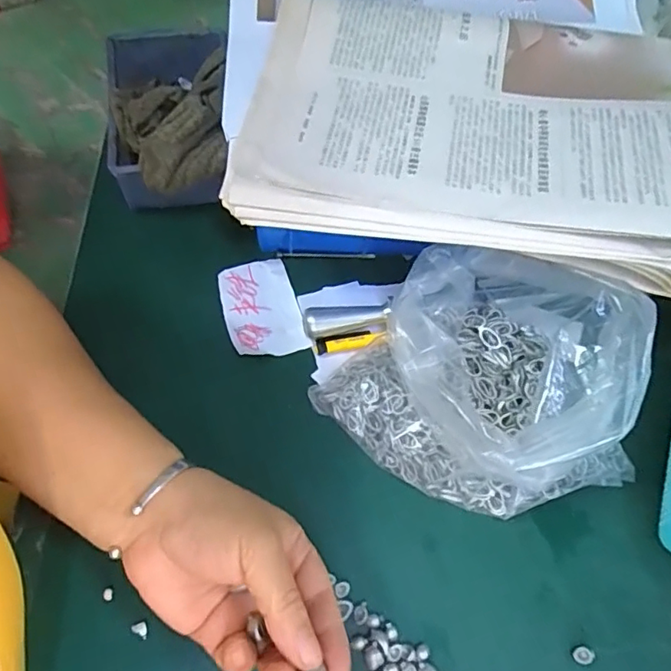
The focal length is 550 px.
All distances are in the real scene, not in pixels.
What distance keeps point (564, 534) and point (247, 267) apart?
10.86 inches

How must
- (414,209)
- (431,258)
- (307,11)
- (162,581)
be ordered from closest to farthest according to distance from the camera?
(162,581), (414,209), (431,258), (307,11)

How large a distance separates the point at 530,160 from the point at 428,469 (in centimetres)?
19.7

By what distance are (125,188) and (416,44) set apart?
0.23m

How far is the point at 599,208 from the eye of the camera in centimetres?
30.2

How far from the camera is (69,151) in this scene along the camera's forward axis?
1.47m

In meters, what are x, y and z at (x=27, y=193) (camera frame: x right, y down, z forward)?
(-0.777, -0.359, 1.333)

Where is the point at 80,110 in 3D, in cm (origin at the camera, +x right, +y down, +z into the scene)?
(-76.0, -66.9, 156.4)

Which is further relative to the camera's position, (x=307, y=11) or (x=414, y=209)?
(x=307, y=11)

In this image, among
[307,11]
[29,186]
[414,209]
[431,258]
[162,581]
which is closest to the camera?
[162,581]

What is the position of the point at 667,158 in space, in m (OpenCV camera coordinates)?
(0.190, -0.102, 0.316)

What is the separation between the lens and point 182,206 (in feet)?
1.39

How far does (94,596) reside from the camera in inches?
12.17

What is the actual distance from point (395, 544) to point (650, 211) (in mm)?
237

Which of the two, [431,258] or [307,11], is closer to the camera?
[431,258]

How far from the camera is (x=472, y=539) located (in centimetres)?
34.0

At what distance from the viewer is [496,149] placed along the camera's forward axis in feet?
1.08

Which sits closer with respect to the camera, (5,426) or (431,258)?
(5,426)

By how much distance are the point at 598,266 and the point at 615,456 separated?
0.13 m

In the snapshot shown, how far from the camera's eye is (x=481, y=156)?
0.33 m

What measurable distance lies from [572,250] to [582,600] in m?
0.21

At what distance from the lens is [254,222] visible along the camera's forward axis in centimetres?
31.5

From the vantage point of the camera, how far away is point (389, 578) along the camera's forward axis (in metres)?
0.33
